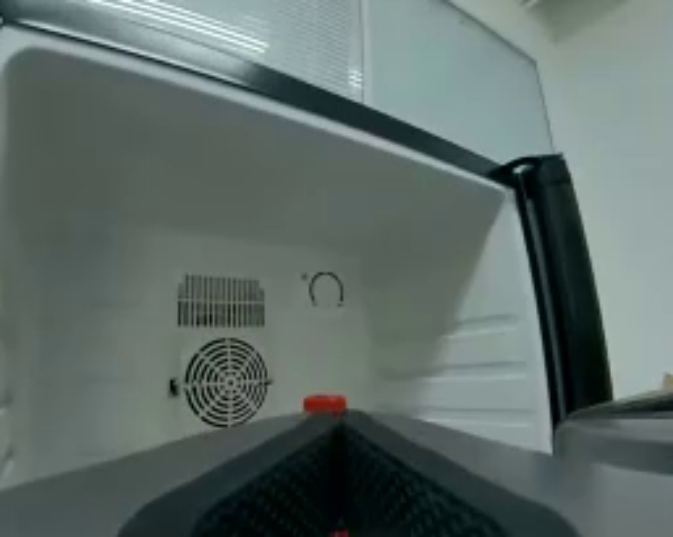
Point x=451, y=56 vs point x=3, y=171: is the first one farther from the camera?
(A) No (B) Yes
B
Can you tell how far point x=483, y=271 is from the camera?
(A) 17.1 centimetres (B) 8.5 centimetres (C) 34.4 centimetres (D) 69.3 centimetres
C
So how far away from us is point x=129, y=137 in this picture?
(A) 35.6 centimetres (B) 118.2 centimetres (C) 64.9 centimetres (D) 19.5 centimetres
D
